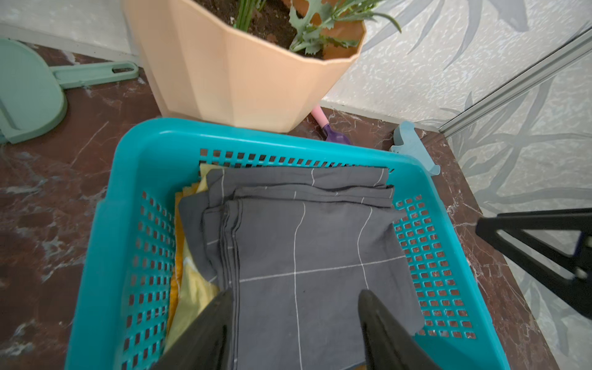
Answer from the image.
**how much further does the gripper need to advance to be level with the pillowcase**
10.0 cm

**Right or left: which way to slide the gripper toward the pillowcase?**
right

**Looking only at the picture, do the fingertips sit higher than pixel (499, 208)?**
no

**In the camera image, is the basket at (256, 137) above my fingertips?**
yes

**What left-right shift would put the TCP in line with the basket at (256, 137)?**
3.4 cm left

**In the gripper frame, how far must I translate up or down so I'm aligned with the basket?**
3.8 cm up

